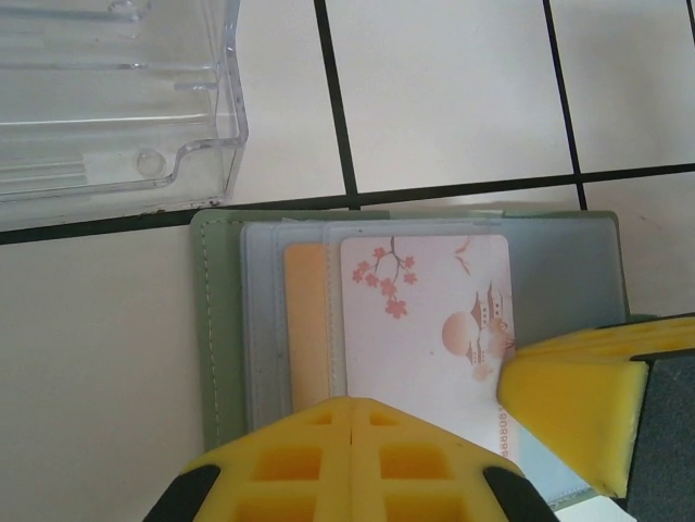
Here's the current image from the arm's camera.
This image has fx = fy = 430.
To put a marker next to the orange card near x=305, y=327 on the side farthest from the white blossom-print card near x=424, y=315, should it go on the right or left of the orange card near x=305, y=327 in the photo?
left
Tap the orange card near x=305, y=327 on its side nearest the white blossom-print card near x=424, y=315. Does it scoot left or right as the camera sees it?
left
